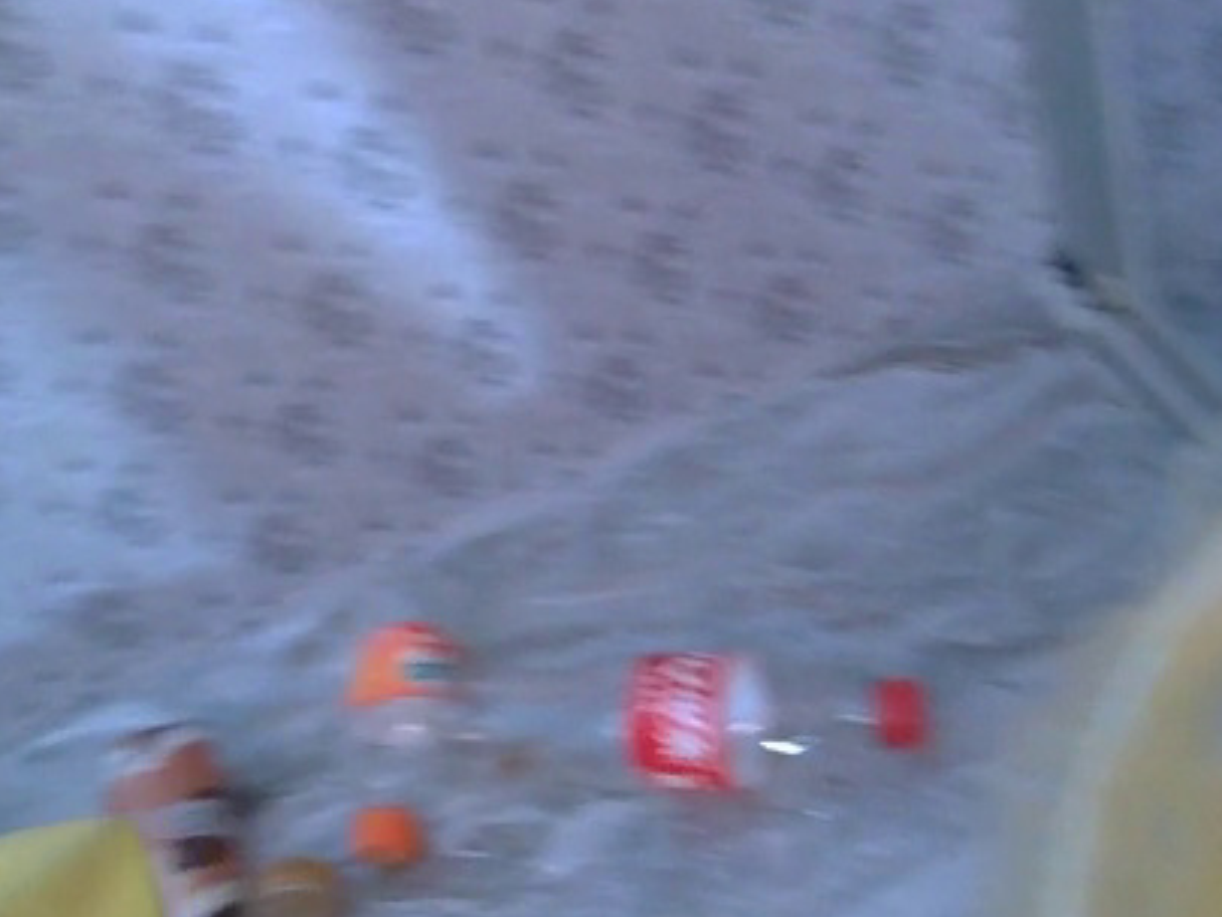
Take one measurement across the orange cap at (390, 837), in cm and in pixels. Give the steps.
True size: about 3.5 cm
Edge pixels: (351, 837), (426, 837)
Apparent size = 426 - 351 = 75 px
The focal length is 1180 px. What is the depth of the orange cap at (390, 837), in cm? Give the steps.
Distance from the camera = focal length * true size / apparent size = 1180 * 3.5 / 75 = 55.1 cm
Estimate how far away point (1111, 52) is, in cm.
63.7
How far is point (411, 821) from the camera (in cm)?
56.5
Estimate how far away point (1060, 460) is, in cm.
61.9
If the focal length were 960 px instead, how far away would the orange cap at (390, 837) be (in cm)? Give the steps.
Distance from the camera = focal length * true size / apparent size = 960 * 3.5 / 75 = 44.8 cm
